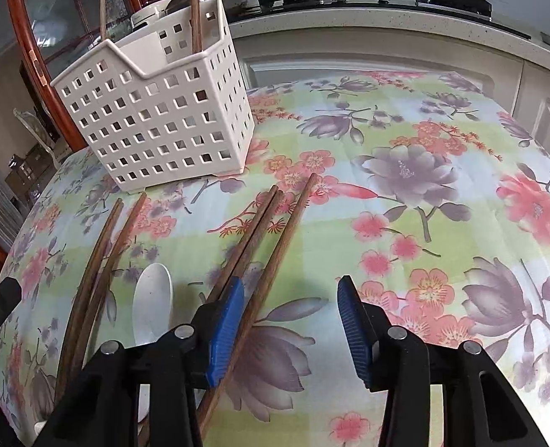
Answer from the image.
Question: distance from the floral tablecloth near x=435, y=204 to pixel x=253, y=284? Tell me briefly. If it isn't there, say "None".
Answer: 13.2 centimeters or so.

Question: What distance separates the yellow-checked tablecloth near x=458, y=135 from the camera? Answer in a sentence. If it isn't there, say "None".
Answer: None

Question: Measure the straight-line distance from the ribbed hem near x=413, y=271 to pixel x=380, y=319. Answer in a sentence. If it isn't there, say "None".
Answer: None

